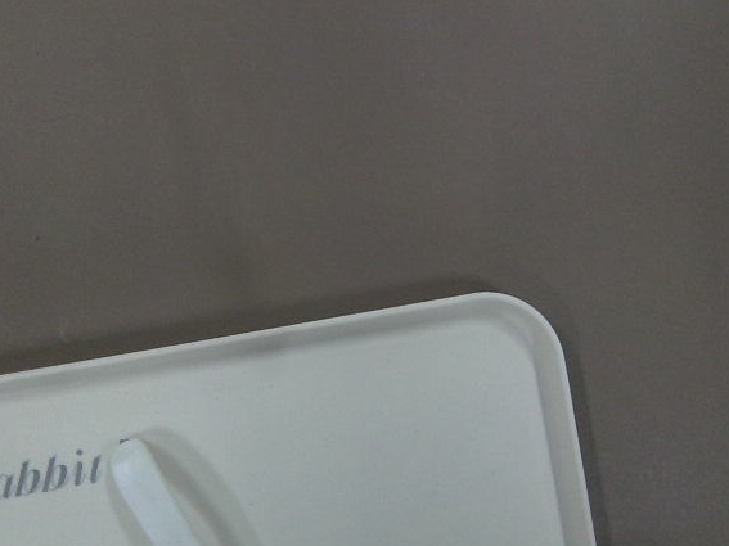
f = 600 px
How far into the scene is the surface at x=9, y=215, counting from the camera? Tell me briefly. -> That's 255 mm.
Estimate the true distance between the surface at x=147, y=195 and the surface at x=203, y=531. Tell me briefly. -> Just about 145 mm.
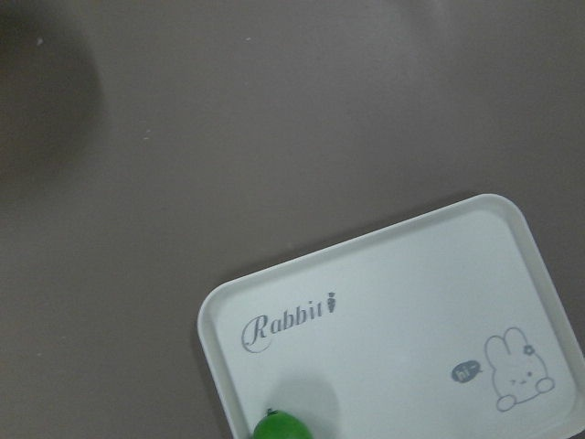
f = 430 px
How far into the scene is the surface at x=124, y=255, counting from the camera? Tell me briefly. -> That's 348 mm.
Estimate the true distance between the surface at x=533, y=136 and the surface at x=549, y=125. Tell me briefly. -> Just about 23 mm.
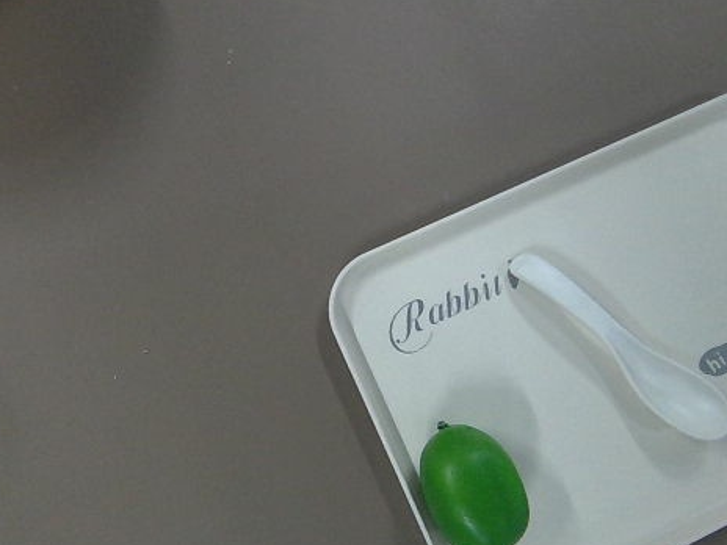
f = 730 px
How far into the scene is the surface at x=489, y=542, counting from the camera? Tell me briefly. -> That's 365 mm.
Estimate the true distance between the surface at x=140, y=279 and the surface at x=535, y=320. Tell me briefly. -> Just about 228 mm.
